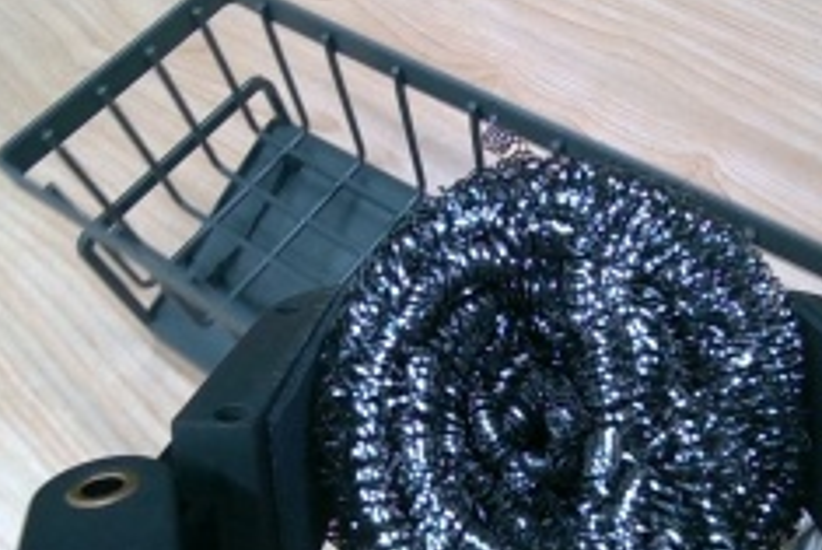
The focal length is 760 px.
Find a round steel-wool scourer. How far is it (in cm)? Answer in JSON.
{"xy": [561, 432], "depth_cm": 8.4}
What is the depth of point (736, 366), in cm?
8.4
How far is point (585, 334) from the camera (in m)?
0.083
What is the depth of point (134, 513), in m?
0.063
